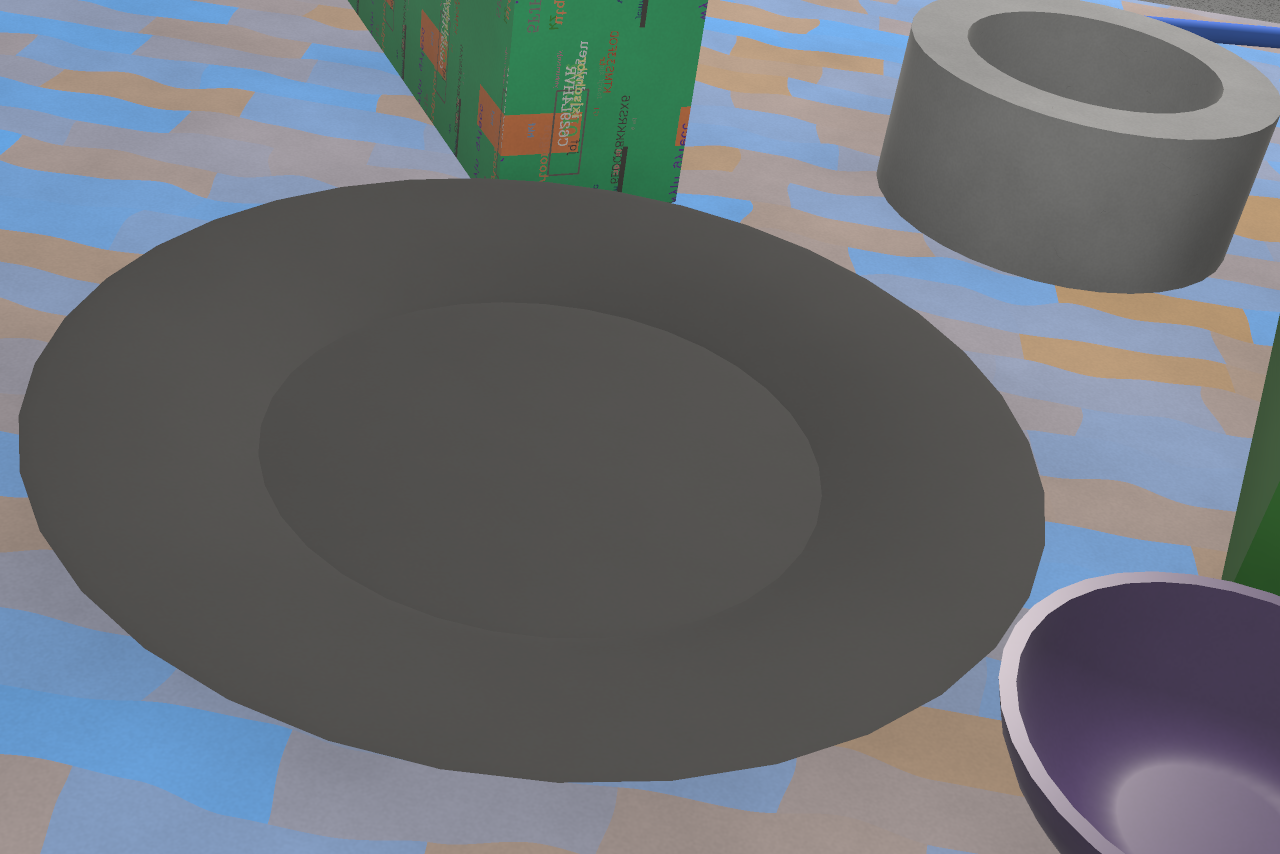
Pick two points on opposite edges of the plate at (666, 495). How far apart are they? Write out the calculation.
Real size ≈ 20.6 cm
Opposite edges: (19, 420), (1044, 539)
Size in the image = √((1044 − 19)² + (539 − 420)²) = 1032 px
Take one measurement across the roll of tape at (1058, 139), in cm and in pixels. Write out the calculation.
Real size ≈ 10.4 cm
Opposite edges: (894, 100), (1251, 186)
Size in the image = √((1251 − 894)² + (186 − 100)²) = 367 px
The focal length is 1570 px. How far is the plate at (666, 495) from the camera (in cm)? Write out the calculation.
Depth = focal length × real size / size in the image = 1570 × 20.6 / 1032 = 31.3 cm
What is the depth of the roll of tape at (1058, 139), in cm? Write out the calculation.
Depth = focal length × real size / size in the image = 1570 × 10.4 / 367 = 44.5 cm
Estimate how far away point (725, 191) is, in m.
0.468
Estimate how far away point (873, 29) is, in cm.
60.2
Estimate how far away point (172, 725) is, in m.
0.268
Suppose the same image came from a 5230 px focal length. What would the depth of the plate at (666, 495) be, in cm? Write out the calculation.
Depth = focal length × real size / size in the image = 5230 × 20.6 / 1032 = 104.4 cm
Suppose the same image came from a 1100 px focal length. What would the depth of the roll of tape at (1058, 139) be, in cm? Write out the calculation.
Depth = focal length × real size / size in the image = 1100 × 10.4 / 367 = 31.2 cm
